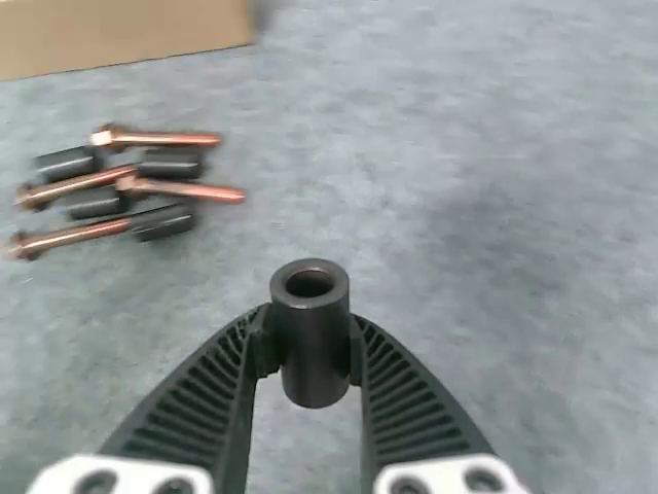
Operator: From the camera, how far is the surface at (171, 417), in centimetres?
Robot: 8.8 cm
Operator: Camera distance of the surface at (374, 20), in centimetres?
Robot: 31.8 cm
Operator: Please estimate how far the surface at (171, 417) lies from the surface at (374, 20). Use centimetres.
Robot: 30.2 cm
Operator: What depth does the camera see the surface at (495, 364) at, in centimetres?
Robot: 26.1 cm
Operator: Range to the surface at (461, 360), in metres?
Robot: 0.263 m
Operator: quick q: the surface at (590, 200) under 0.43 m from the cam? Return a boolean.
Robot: True
